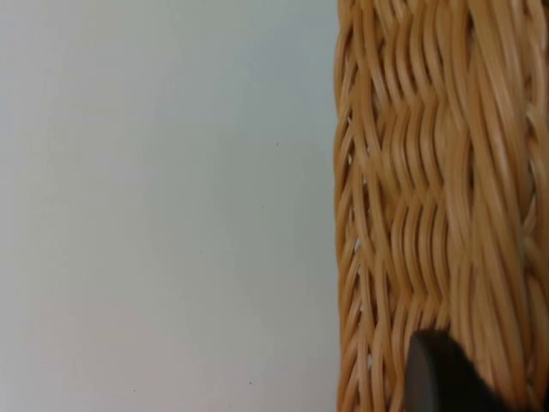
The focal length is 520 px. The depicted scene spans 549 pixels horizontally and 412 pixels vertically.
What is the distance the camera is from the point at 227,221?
0.261 meters

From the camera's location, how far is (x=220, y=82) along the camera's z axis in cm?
27.9

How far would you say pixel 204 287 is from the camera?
247mm

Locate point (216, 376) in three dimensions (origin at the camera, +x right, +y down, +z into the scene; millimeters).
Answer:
(-28, 73, 239)

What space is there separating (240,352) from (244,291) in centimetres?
2.9

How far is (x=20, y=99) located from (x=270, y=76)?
129 mm

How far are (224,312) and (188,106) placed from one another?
10.5cm

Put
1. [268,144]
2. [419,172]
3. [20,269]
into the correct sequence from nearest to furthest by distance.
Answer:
[419,172]
[20,269]
[268,144]

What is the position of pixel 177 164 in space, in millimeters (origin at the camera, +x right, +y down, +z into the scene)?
(-49, -25, 257)

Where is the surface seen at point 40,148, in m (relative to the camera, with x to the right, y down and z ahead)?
(-0.102, -0.029, 0.228)

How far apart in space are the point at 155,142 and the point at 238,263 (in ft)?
0.232

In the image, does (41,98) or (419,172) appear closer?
(419,172)

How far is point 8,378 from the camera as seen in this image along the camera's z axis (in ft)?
0.662

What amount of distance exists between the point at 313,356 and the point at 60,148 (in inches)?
6.08

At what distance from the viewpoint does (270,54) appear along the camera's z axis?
11.78 inches

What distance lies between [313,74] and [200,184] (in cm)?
10.2

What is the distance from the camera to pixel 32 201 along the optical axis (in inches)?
8.72

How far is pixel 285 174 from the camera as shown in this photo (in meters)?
0.284

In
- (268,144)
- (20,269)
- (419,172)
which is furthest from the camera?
(268,144)

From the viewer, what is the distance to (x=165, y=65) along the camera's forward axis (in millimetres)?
267

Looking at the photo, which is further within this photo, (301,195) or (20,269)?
(301,195)

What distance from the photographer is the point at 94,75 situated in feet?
0.813
